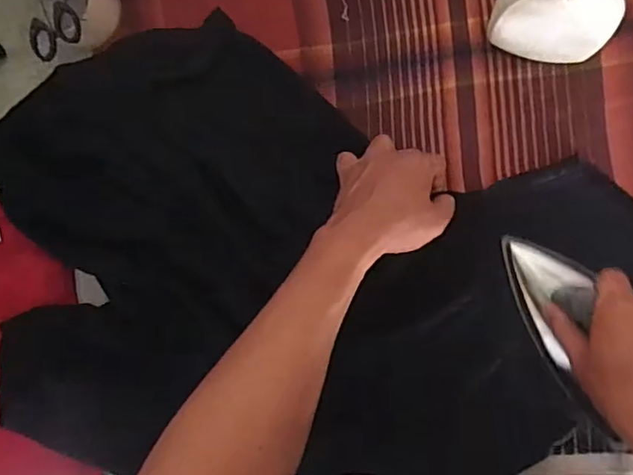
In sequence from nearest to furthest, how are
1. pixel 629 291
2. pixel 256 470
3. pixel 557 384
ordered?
pixel 256 470 → pixel 629 291 → pixel 557 384

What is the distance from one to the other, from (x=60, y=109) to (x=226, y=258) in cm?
23.9

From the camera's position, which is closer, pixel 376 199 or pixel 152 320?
pixel 376 199

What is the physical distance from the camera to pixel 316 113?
576 millimetres

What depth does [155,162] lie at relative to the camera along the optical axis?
1.863 feet

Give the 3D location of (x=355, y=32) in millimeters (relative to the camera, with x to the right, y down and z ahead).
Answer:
(40, -214, 580)

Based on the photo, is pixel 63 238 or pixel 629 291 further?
pixel 63 238

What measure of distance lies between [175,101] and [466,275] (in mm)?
336

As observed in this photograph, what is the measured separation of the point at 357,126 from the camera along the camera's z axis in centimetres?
57.3

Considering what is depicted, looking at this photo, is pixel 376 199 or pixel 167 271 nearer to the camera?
pixel 376 199

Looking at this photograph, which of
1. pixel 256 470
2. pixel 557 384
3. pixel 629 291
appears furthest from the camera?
pixel 557 384

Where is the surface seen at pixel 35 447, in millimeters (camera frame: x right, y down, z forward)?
(-297, 220, 607)

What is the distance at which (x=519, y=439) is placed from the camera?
0.55m

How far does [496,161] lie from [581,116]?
0.09 metres

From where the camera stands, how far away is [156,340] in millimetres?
572

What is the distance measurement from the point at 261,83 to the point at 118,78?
148 mm

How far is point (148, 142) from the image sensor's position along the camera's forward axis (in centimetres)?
56.8

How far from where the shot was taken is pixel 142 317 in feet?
1.89

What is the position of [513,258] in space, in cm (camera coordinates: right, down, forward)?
(18.6, 1.8, 54.6)

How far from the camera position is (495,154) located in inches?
21.97

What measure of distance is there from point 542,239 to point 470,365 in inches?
5.51

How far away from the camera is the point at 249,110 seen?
0.57m

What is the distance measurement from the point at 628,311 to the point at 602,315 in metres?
0.02
